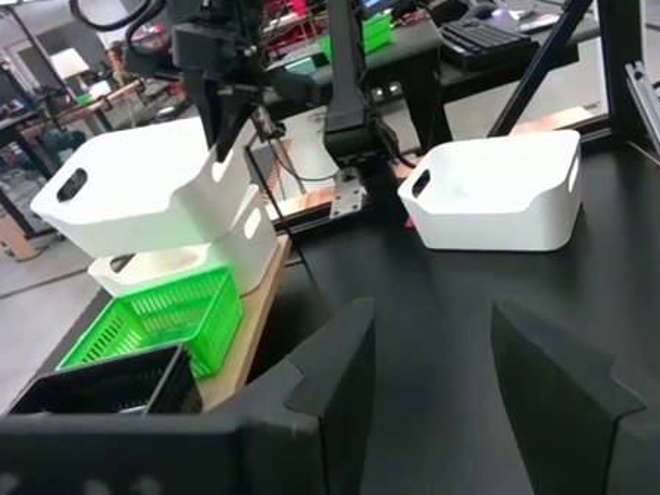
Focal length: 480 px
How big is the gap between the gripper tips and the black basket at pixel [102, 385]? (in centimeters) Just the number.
41
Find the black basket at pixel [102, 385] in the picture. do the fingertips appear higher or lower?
higher
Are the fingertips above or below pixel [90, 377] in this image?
above
